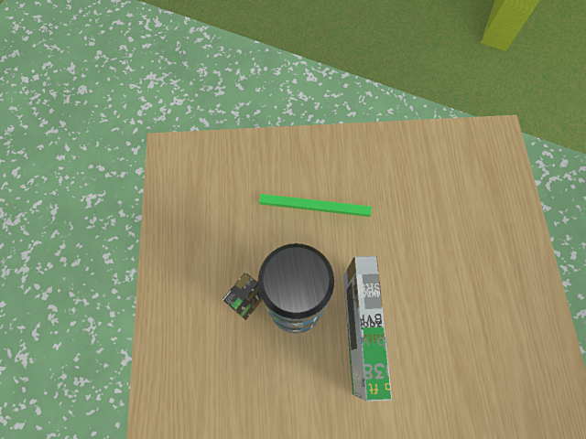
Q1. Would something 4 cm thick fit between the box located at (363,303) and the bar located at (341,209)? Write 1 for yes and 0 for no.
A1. 1

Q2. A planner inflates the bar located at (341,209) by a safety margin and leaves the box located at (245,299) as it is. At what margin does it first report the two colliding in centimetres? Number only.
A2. 9

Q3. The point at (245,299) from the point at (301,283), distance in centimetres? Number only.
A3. 8

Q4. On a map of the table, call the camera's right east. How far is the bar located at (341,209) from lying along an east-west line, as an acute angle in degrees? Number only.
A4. 7

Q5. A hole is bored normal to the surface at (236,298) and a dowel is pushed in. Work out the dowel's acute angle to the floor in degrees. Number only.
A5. 89

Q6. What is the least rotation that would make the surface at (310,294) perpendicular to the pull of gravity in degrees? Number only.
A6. 0

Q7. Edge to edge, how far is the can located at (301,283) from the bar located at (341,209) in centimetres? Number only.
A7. 8

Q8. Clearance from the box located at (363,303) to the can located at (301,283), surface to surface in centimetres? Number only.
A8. 2

